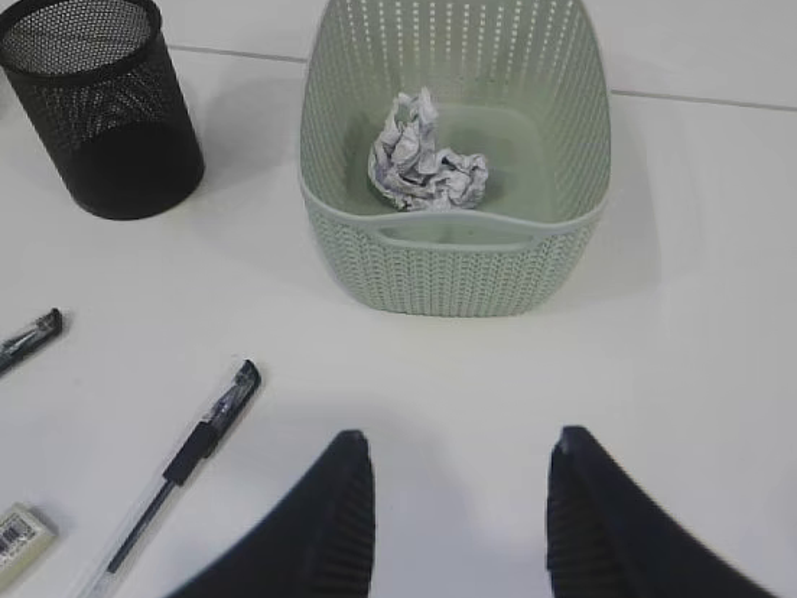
(1) Which one's nearer to the gripper jaws — the basket seen at (508, 64) or the pen holder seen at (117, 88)?
Solution: The pen holder.
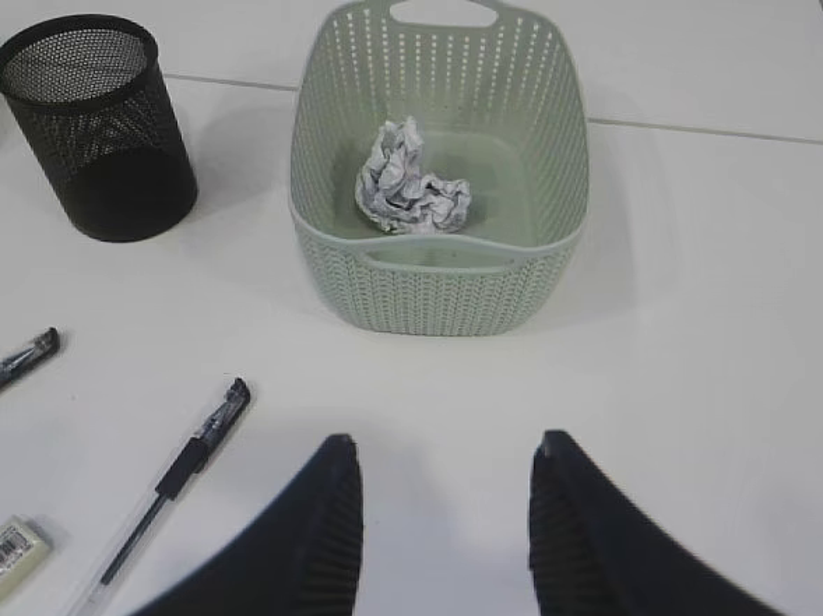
(2) Which one's nearer to the gripper jaws — the eraser or the pen holder seen at (81, 84)?
Solution: The eraser.
